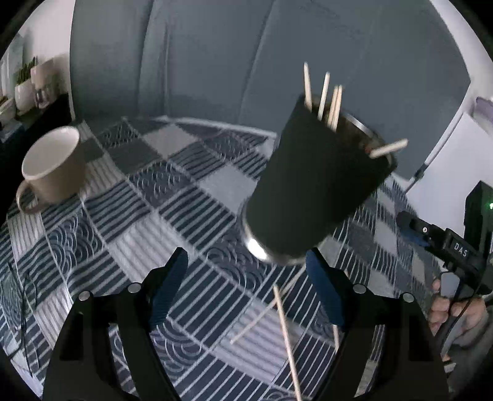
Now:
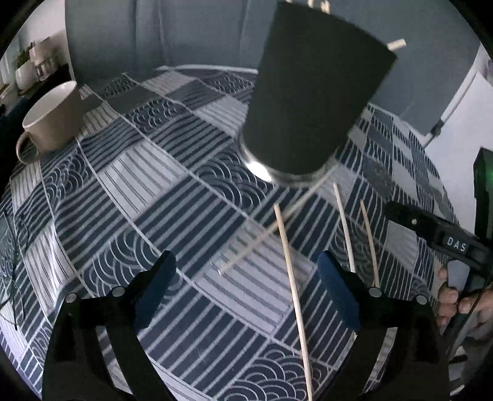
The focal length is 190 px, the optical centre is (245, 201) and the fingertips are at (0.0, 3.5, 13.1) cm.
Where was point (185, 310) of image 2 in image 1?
[204, 371]
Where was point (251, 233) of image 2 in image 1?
[255, 310]
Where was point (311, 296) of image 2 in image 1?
[302, 352]
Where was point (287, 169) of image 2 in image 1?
[284, 252]
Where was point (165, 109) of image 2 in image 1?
[169, 175]
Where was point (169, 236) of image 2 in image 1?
[187, 314]
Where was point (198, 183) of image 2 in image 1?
[208, 267]
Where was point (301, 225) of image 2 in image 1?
[295, 298]
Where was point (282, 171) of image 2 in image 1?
[280, 252]
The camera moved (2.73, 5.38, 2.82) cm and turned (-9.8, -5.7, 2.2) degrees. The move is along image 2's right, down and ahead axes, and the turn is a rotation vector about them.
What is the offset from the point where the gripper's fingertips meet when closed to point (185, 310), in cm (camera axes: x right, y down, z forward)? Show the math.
In image 1: (204, 371)
Lens distortion: large, but it mostly cancels out here
Corrected for the turn = (204, 371) rotated by (9.8, 5.7, -2.2) degrees = (232, 319)
Parallax in x = 232 - 185 = 47 px
Pixels from centre = 232 - 245 = -13 px
Depth = (focal length × move right - pixels from centre × move ahead) / parallax = (190 × 2.73 - (-13) × 2.82) / 47 = (518.7 - (-36.66)) / 47 = 555.36 / 47 = 11.8 cm
Right of the camera ≈ -4.4 cm
Down from the camera ≈ 8.0 cm
Offset = (right, down, depth) - fingertips = (-4.4, 8.0, 11.8) - (0.0, 3.5, 13.1) = (-4.4, 4.5, -1.3) cm
Would the fingertips close on that exact spot? no
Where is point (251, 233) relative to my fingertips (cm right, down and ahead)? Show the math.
In image 1: (255, 310)
Lens distortion: too large to triangulate
Estimated depth ≈ 16.4 cm
Right of the camera = (x - centre x) × depth / focal length = (251 - 245) × 16.4 / 190 = 0.5 cm
Down from the camera = (y - centre y) × depth / focal length = (233 - 201) × 16.4 / 190 = 2.8 cm
Offset = (right, down, depth) - fingertips = (0.5, 2.8, 16.4) - (0.0, 3.5, 13.1) = (0.5, -0.7, 3.3) cm
Would the fingertips close on that exact spot? no
